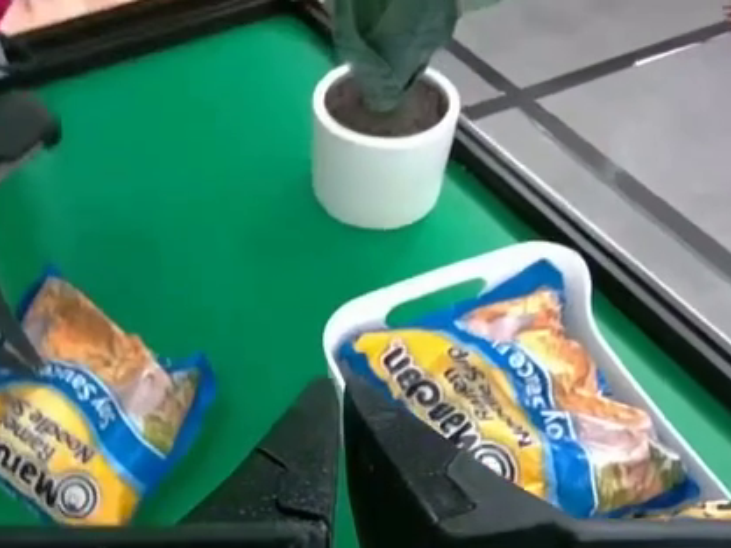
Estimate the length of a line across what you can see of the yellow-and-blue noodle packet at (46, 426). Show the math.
True size ≈ 9.6 cm
Endpoints: (4, 488), (118, 326)
Size in the image = √((118 - 4)² + (488 - 326)²) = 198 px
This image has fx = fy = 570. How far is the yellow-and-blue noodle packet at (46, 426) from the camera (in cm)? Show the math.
Depth = focal length × true size / size in the image = 570 × 9.6 / 198 = 27.6 cm
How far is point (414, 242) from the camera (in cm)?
39.6
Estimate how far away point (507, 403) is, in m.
0.240
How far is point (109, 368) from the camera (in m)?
0.294
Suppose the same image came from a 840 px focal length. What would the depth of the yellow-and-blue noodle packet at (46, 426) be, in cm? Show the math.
Depth = focal length × true size / size in the image = 840 × 9.6 / 198 = 40.7 cm
